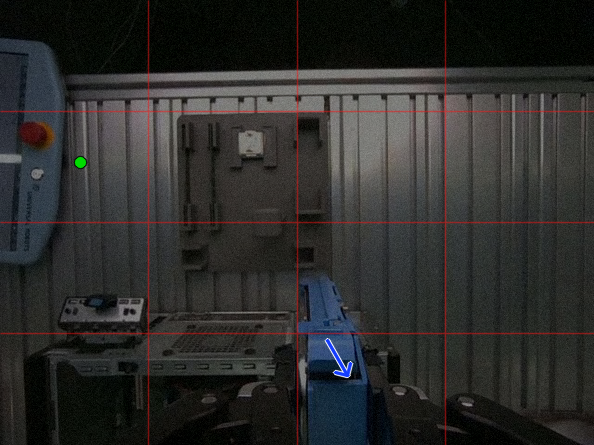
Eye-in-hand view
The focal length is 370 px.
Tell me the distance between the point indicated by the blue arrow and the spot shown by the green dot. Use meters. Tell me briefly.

They're about 0.518 m apart.

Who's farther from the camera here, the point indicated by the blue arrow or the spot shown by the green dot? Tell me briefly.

The spot shown by the green dot is the more distant one.

